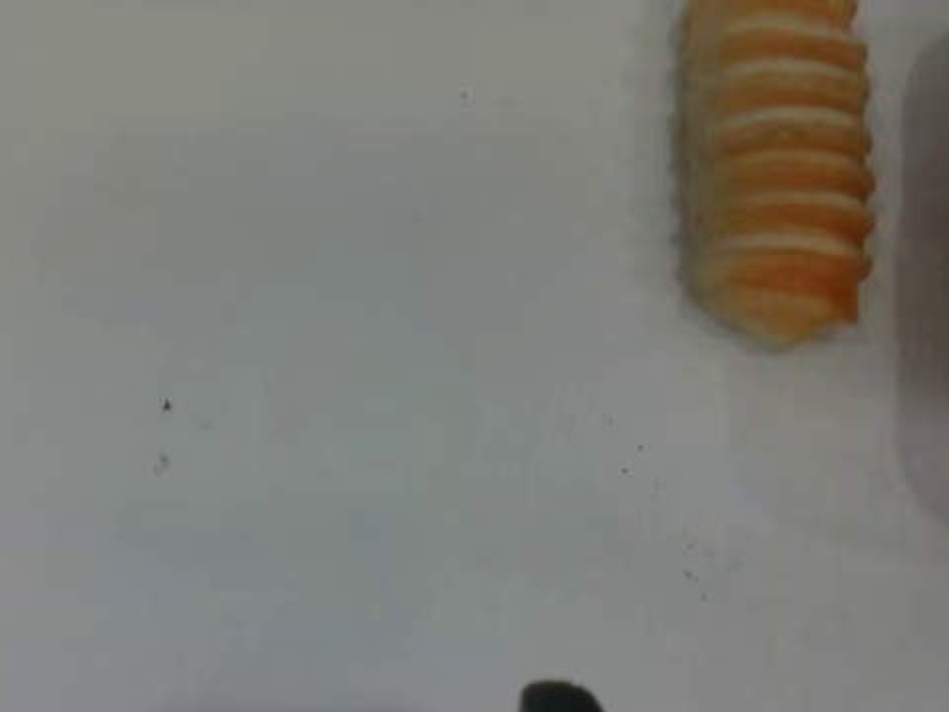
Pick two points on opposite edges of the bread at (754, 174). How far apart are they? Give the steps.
Physical span ≈ 6.8 cm
Edge pixels: (677, 174), (872, 174)
Span in the image = 872 − 677 = 195 px
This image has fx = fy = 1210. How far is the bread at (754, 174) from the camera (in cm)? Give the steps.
Depth = focal length × physical span ÷ span in the image = 1210 × 6.8 ÷ 195 = 42.2 cm
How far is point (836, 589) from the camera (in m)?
0.427
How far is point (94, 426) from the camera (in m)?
0.439
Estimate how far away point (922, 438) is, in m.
0.439
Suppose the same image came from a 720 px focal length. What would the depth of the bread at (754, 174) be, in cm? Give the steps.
Depth = focal length × physical span ÷ span in the image = 720 × 6.8 ÷ 195 = 25.1 cm
